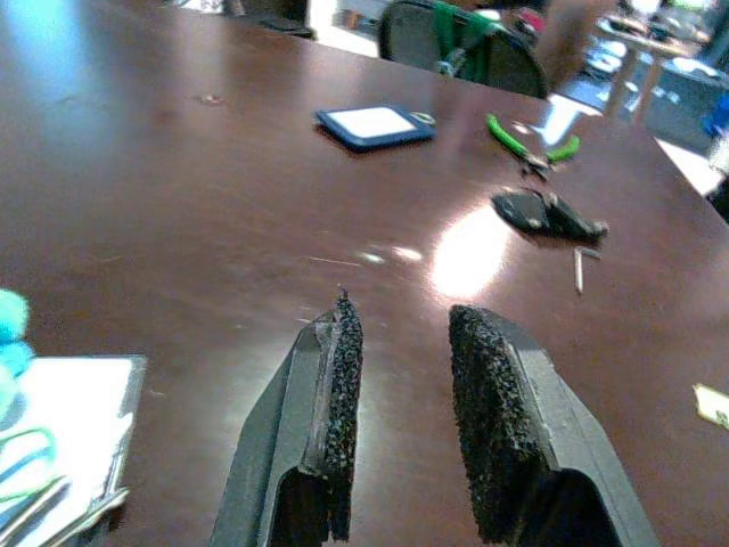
[INFO] the spot at [617, 295] z distance from camera: 33.3 centimeters.
[INFO] the spot at [600, 245] depth (from camera): 39.2 centimeters.
[INFO] estimated depth of the spot at [99, 402]: 18.4 centimeters.
[INFO] direct distance the spot at [617, 295]–the spot at [586, 521]: 31.0 centimeters.
[INFO] more distant: the spot at [586, 521] or the spot at [332, 234]: The spot at [332, 234].
[INFO] closer: the spot at [399, 233] or the spot at [264, 529]: The spot at [264, 529].
